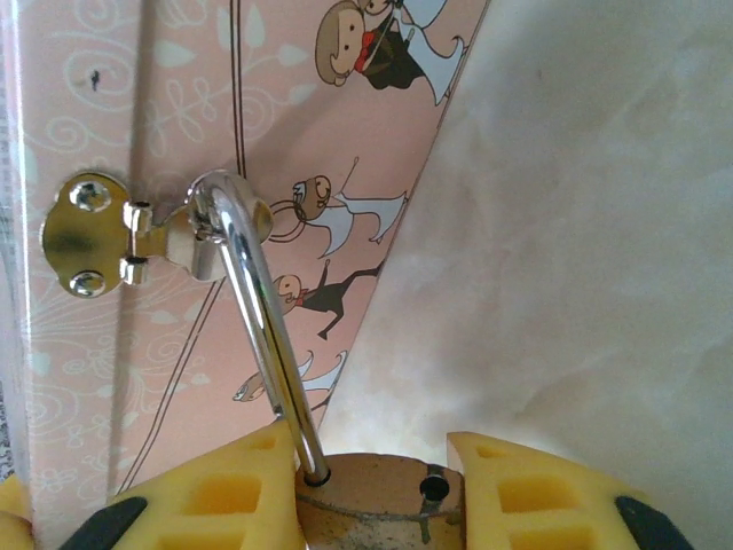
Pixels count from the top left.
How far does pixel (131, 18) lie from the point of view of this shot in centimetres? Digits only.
6.3
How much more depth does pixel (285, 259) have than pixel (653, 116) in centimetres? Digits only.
2.7
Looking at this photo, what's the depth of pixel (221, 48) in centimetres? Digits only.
7.1
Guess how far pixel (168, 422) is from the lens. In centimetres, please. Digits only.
11.1
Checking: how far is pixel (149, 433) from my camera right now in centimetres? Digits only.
11.0
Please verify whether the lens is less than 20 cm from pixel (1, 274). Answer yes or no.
Yes
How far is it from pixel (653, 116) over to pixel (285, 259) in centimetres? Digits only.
7.7
